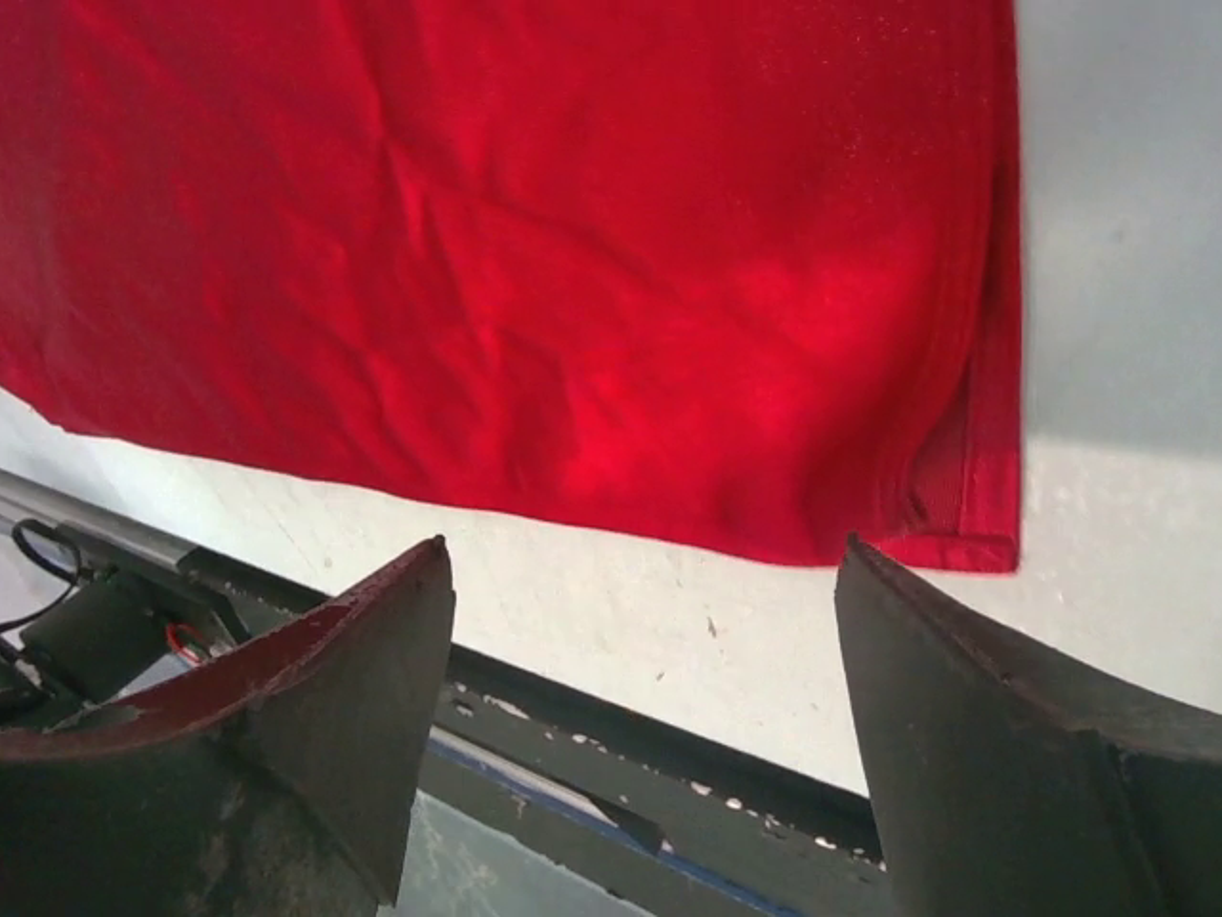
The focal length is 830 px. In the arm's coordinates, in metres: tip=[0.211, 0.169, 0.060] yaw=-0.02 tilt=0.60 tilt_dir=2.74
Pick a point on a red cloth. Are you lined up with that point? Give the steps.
Red cloth: pixel (552, 258)
Going straight down, the gripper lands at: (759, 420)
Gap right in the image ≈ -0.053 m
Gap up in the image ≈ 0.026 m
Image right, in the arm's axes = (cos(yaw), sin(yaw)) = (cos(-0.02), sin(-0.02)) = (1.000, -0.020)
Image up, in the arm's axes = (-sin(yaw), cos(yaw)) = (0.020, 1.000)
Move = gap right × image right + gap up × image up = -0.053 × (1.000, -0.020) + 0.026 × (0.020, 1.000) = (-0.052, 0.027) m
Goal = tip + move = (0.211, 0.169) + (-0.052, 0.027) = (0.159, 0.196) m
Distance to move = √((-0.052)² + 0.027²) = 0.059 m
Lined up (within 0.02 m)? 0.059 ≥ 0.02, so no
